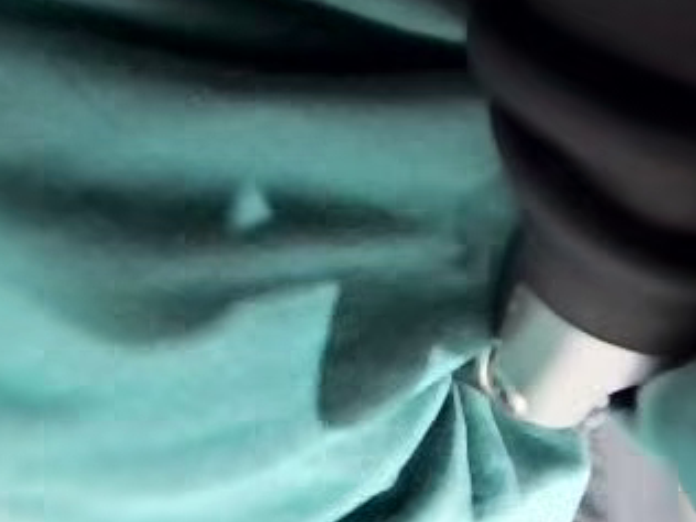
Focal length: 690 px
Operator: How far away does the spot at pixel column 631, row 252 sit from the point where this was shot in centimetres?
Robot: It's 6.9 centimetres away.
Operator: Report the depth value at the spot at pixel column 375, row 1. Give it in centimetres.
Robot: Looks like 7.9 centimetres.
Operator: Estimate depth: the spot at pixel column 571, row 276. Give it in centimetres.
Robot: About 7.8 centimetres from the camera.
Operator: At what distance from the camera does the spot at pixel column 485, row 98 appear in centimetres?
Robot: About 8.0 centimetres from the camera.
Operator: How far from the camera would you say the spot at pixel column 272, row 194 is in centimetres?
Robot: 8.8 centimetres from the camera.
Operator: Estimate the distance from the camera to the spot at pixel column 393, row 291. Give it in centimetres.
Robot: Roughly 9.7 centimetres.
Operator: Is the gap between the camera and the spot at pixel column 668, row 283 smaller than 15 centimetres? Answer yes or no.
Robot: Yes.
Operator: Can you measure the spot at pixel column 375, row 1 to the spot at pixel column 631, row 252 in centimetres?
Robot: They're about 3.9 centimetres apart.
